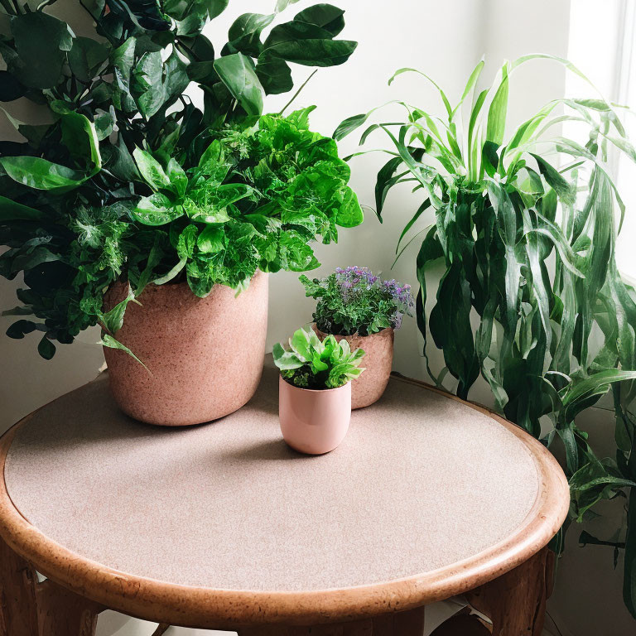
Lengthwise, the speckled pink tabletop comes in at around 2 feet.
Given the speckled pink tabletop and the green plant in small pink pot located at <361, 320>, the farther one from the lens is the green plant in small pink pot.
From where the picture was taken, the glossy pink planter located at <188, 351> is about 4 feet away.
